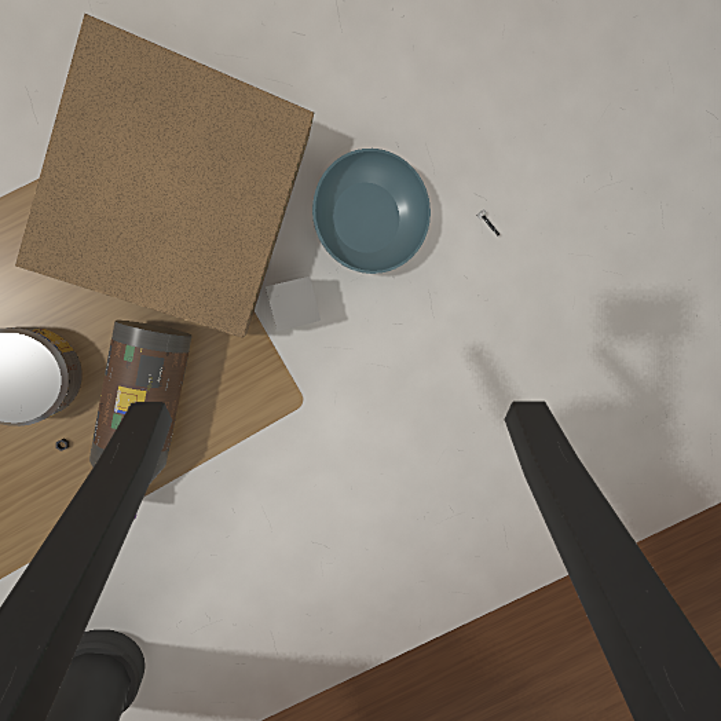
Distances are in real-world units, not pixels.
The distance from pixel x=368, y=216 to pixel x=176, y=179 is 7 in.
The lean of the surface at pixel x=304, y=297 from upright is 90 deg.
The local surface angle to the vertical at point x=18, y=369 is 90 deg.
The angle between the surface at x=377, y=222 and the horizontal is 0 deg.
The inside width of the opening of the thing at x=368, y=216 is 4 in.
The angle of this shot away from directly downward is 14 deg.
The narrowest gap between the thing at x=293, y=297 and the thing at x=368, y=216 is 1 in.
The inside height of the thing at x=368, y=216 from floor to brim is 1 in.
